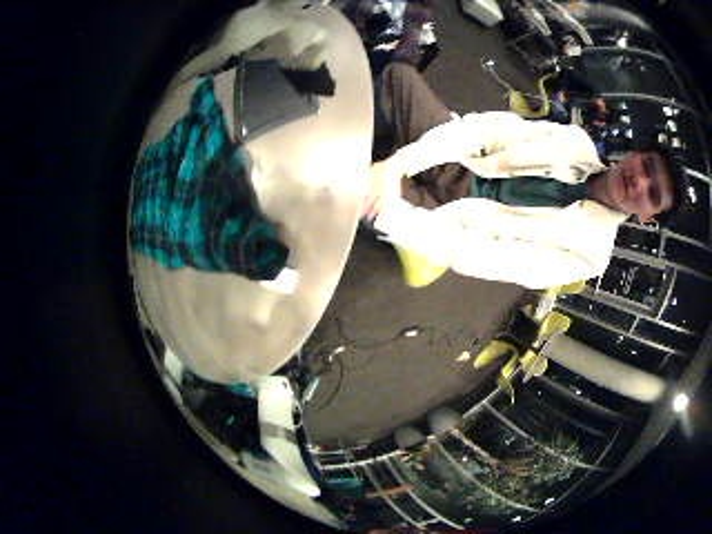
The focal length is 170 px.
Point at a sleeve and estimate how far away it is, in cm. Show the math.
Location: (463, 236)
Endpoints: (476, 277), (505, 209)
Size in the image = sqrt((505 - 476)**2 + (277 - 209)**2) = 74 px
Real size ~ 18.3 cm
Depth = focal length * real size / size in the image = 170 * 18.3 / 74 = 42.0 cm
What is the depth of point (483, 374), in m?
2.274
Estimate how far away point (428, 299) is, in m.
1.318
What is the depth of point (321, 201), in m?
0.209
